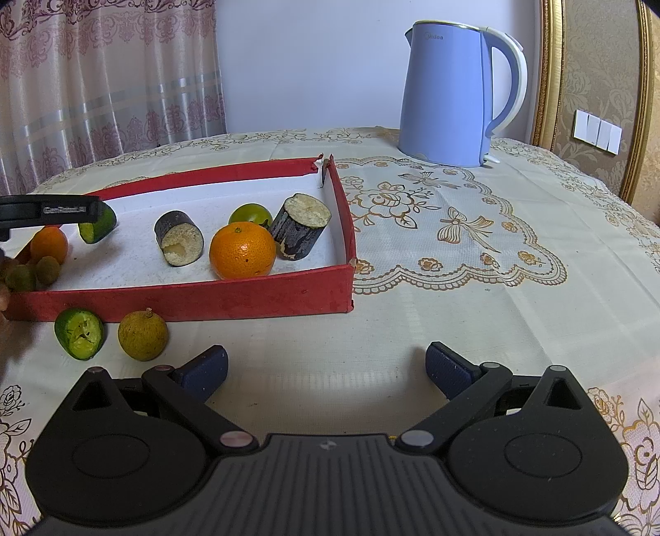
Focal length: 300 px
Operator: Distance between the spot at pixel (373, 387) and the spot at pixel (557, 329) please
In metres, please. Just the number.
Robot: 0.132
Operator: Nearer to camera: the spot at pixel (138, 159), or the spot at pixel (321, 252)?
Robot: spot at pixel (321, 252)
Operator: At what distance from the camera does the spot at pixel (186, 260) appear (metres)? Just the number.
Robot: 0.216
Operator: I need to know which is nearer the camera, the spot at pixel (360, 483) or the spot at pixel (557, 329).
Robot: spot at pixel (360, 483)
